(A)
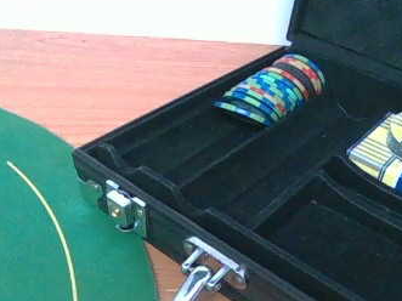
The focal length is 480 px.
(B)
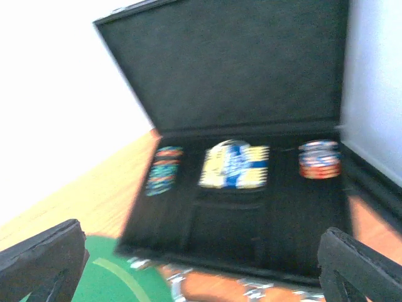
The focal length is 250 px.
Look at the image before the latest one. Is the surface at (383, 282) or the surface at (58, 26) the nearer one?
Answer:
the surface at (383, 282)
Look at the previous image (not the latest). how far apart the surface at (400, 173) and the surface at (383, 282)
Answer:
3.2 in
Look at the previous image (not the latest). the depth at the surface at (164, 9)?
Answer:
17.8 in
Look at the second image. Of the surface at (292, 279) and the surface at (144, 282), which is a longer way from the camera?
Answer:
the surface at (144, 282)
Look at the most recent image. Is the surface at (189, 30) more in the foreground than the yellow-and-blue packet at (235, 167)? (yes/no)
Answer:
yes
